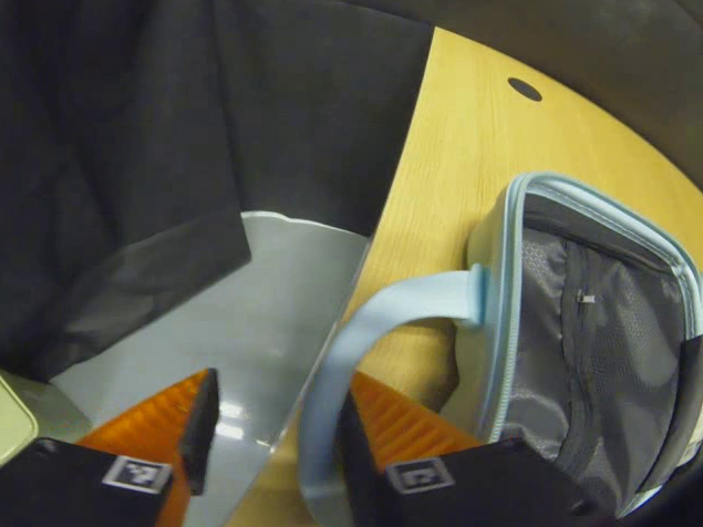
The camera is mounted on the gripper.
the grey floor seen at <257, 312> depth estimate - 76.0 cm.
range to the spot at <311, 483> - 10.9 cm.
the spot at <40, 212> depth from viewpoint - 34.2 cm.
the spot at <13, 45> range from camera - 16.1 cm.
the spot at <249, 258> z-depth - 80.9 cm.
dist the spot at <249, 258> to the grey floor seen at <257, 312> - 15.1 cm.
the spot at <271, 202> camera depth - 82.0 cm.
